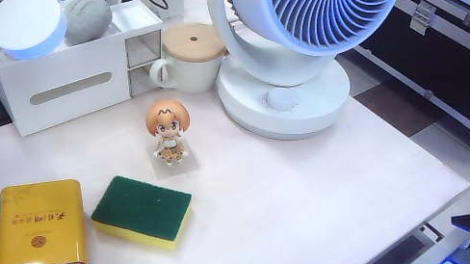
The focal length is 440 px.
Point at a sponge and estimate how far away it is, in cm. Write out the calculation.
Position in the image: (135, 211)
Endpoints: (99, 201), (183, 223)
Size in the image = √((183 - 99)² + (223 - 201)²) = 87 px
Real size ≈ 10.5 cm
Distance from the camera = focal length × real size / size in the image = 440 × 10.5 / 87 = 53.1 cm
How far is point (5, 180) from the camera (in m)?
0.577
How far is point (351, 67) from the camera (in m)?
2.167
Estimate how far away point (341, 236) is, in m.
0.550
